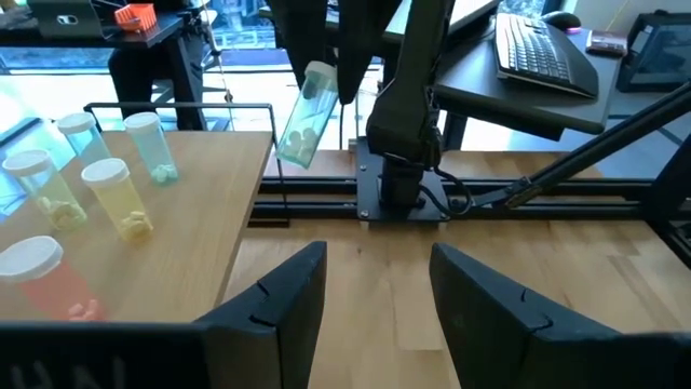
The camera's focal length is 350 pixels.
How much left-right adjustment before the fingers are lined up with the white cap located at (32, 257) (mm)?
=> From here, 174 mm left.
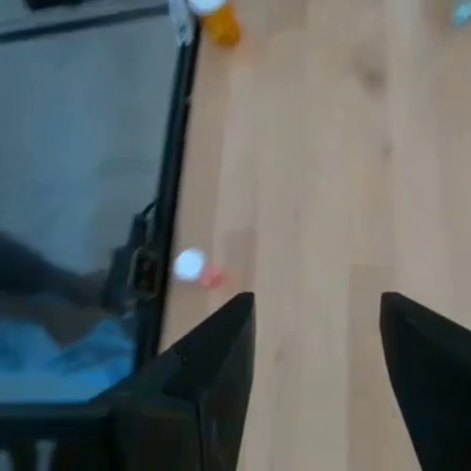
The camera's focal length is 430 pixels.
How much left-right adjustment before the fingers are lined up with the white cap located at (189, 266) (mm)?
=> From here, 99 mm left.
